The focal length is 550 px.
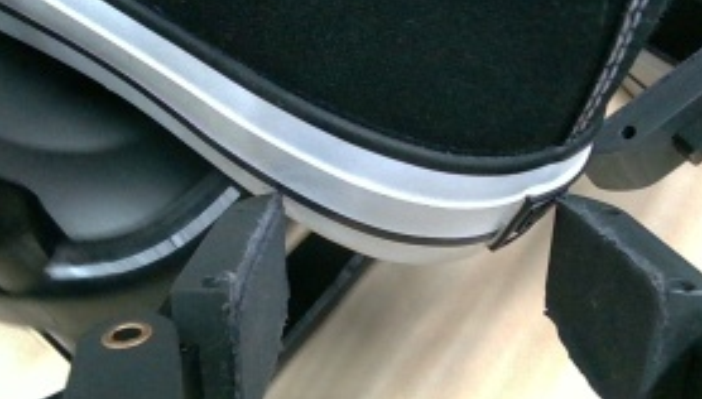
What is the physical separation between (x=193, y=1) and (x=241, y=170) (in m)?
0.04

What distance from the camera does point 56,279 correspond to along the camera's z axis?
0.379 ft

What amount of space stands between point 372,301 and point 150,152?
4.72 inches

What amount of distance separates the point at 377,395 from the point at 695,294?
0.15 m

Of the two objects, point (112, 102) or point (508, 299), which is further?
point (508, 299)

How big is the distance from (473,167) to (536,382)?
0.13 meters

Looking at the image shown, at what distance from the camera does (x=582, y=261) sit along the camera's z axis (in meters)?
0.09

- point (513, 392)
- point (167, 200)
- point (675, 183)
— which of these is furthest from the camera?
point (675, 183)

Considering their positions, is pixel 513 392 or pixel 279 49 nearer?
pixel 279 49

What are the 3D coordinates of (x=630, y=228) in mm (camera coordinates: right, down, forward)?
(42, 4, 80)

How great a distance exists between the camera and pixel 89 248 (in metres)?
0.12

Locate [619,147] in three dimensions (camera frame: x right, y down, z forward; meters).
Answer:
(0.057, -0.011, 0.114)

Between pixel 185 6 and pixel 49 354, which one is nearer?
pixel 185 6

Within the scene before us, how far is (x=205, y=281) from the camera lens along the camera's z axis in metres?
0.07

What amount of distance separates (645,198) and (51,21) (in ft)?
0.79

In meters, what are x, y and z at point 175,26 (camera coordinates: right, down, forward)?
(-0.035, -0.035, 0.112)

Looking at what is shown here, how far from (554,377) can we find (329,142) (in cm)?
14.4

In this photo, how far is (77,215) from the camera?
12.5cm

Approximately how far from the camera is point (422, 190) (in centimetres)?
10.3

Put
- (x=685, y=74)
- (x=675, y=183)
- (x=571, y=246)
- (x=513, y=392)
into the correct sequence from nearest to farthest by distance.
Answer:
(x=571, y=246), (x=685, y=74), (x=513, y=392), (x=675, y=183)

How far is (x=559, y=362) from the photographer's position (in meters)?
0.20

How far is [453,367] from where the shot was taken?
20.6 cm

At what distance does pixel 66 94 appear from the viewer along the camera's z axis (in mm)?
140
